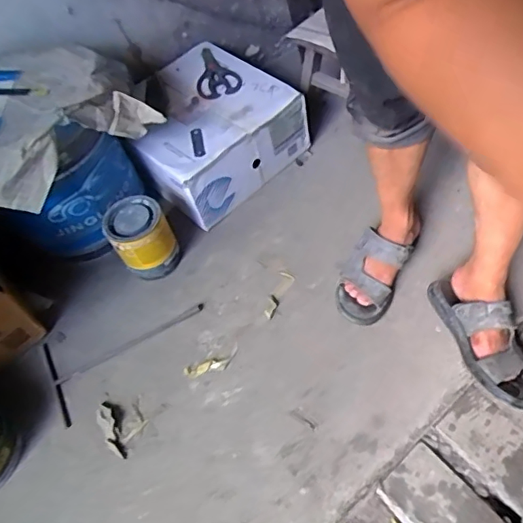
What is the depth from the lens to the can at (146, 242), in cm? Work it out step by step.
Edges: (122, 199), (162, 278)
Actual span across the view ≈ 17.1 cm
Span in the image = √((162 − 122)² + (278 − 199)²) = 89 px
Focal length ≈ 530 px
Distance = focal length × actual span / span in the image = 530 × 17.1 / 89 = 101.8 cm
